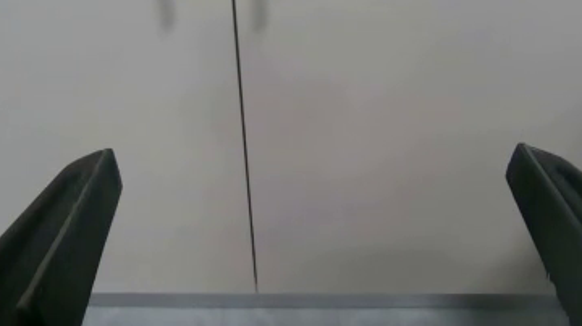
1. From where the camera is, is the point at (92, 34) the more distant one compared to the point at (353, 208)?
No
2. For the log: distance between the point at (353, 208) and the point at (223, 62)? Roughly is fine.
About 23 centimeters
3. Tell me whether the point at (303, 313) is closer to the camera than the point at (223, 62).
No
4. Can you tell if the point at (62, 75) is more than 30 centimeters away from the camera?
Yes
5. The point at (248, 288): more than 100 centimeters from the lens or not?
No
6. Depth estimate for the point at (214, 323), please. Roughly is fine.
About 79 centimeters
7. Any idea how far the point at (92, 34) is from the point at (62, 75)? Roughly is fine.
About 6 centimeters
